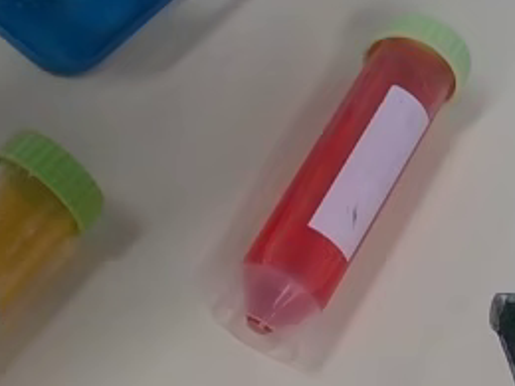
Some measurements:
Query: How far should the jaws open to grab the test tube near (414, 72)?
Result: Around 2.8 centimeters across.
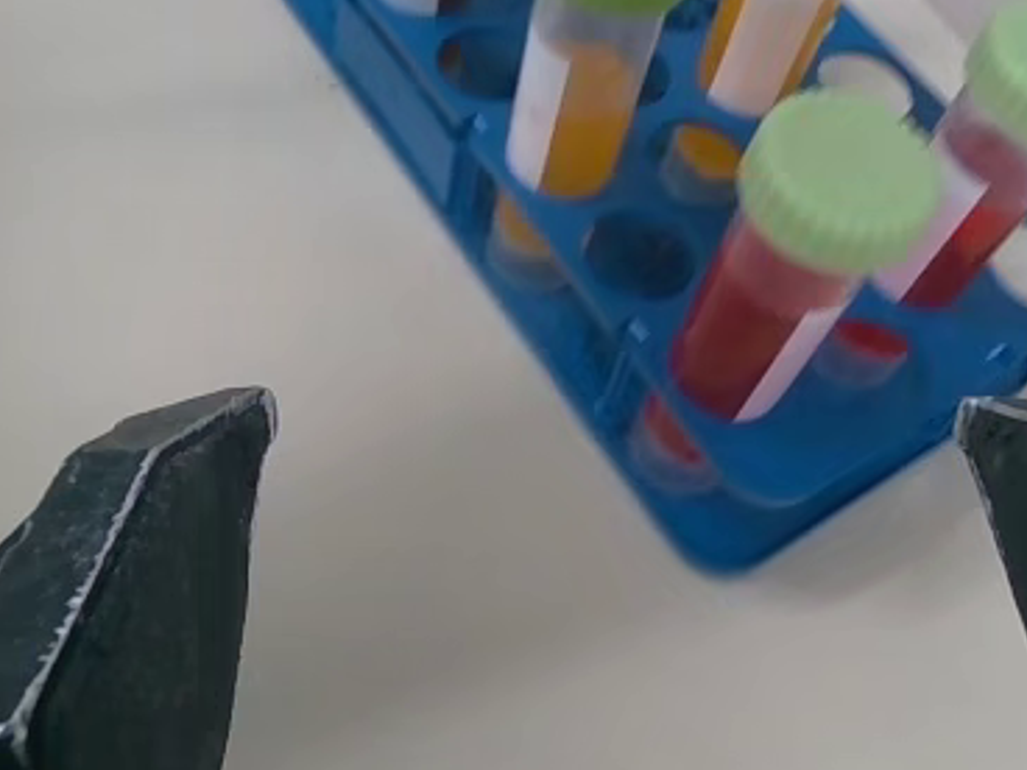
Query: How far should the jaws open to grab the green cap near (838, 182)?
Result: Around 3.4 centimeters across.
